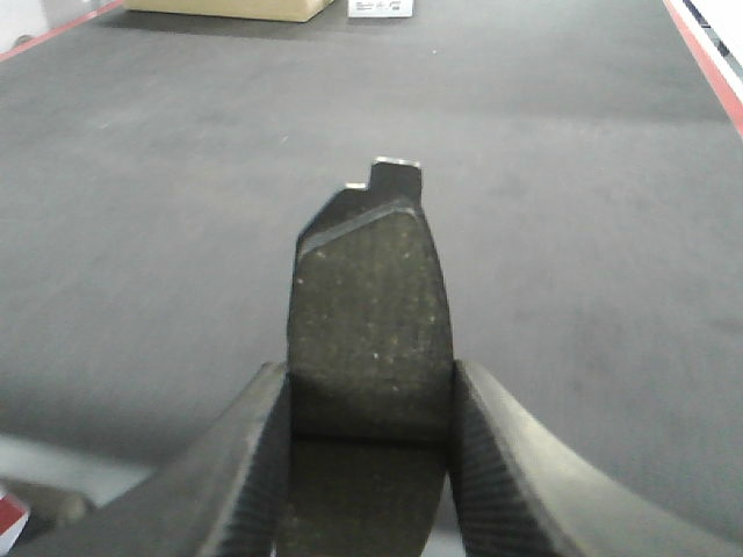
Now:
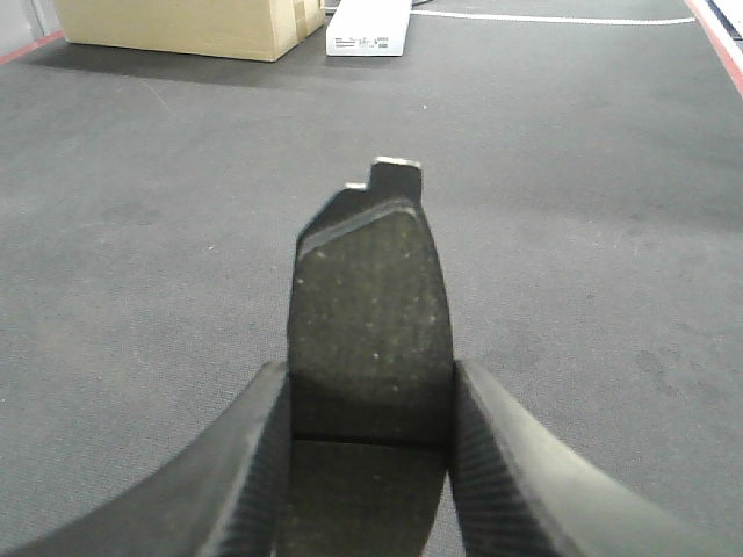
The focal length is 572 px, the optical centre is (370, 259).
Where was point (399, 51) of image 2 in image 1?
[409, 13]
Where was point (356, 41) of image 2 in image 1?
[374, 4]
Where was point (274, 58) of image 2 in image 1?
[305, 19]
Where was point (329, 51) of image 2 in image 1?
[351, 14]
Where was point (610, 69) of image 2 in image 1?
[582, 23]
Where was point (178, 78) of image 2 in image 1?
[228, 34]
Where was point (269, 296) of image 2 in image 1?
[333, 164]
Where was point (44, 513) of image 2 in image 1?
[210, 266]
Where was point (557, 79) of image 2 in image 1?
[540, 31]
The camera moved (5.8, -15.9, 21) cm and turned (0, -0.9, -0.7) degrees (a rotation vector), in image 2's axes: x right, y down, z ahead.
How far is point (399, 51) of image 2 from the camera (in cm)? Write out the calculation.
In image 1: (409, 13)
Lens distortion: small
Corrected for the turn = (409, 13) rotated by (0, 0.9, 0.7) degrees = (421, 13)
Shift in y = 13 - 51 = -38 px
Pixels from centre = 13 - 259 = -246 px
Depth = (focal length * move down - pixels from centre * move ahead) / shift = (572 * (-15.9) - (-246) * 21) / (-38) = (-9094.8 - (-5166)) / (-38) = -3928.8 / (-38) = 103.4 cm
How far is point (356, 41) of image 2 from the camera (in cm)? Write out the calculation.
In image 1: (374, 4)
Lens distortion: small
Corrected for the turn = (374, 4) rotated by (0, 0.9, 0.7) degrees = (386, 4)
Shift in y = 4 - 41 = -37 px
Pixels from centre = 4 - 259 = -255 px
Depth = (focal length * move down - pixels from centre * move ahead) / shift = (572 * (-15.9) - (-255) * 21) / (-37) = (-9094.8 - (-5355)) / (-37) = -3739.8 / (-37) = 101.1 cm
